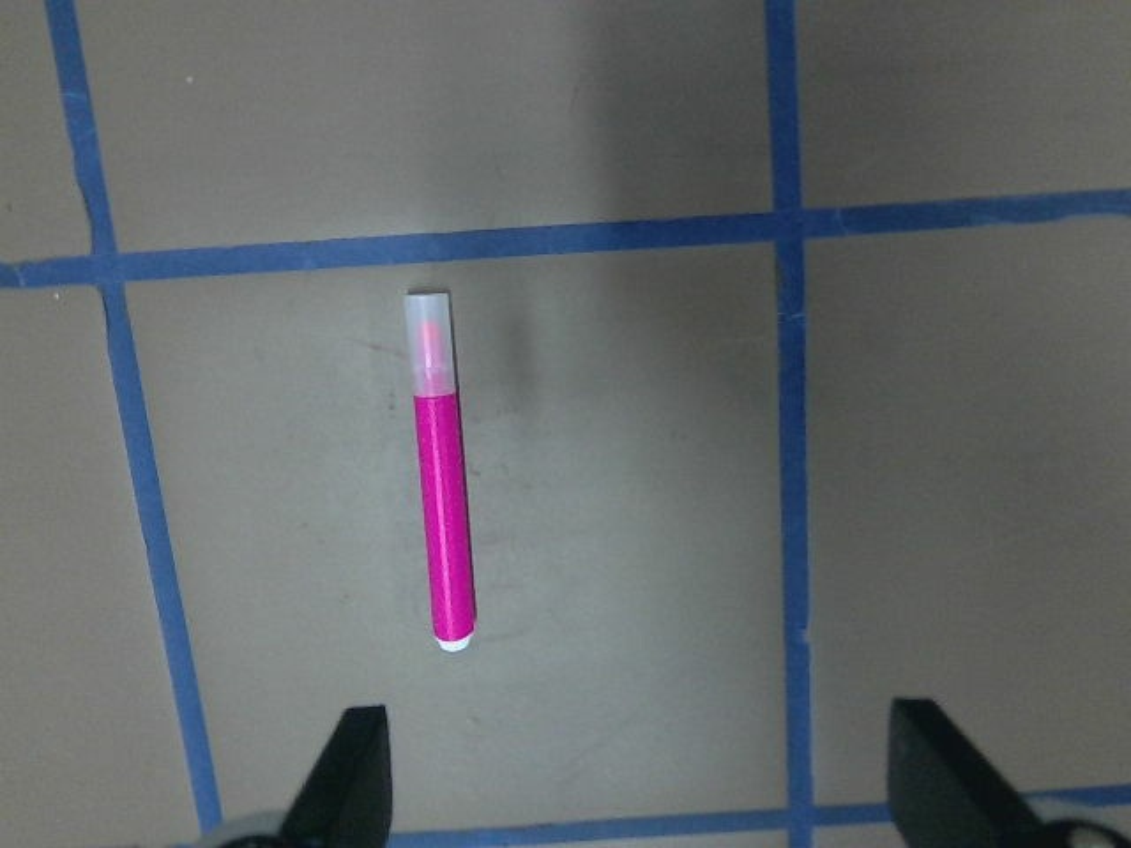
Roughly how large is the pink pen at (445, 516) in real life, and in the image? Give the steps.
Actual size ≈ 13.7 cm
Edges: (427, 291), (457, 651)
Apparent size = √((457 - 427)² + (651 - 291)²) = 361 px
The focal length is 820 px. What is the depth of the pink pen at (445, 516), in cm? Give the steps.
Distance = focal length × actual size / apparent size = 820 × 13.7 / 361 = 31.1 cm
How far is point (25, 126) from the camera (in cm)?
27.7
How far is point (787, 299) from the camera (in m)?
0.293
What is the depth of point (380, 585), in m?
0.316
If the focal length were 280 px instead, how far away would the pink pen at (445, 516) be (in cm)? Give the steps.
Distance = focal length × actual size / apparent size = 280 × 13.7 / 361 = 10.6 cm
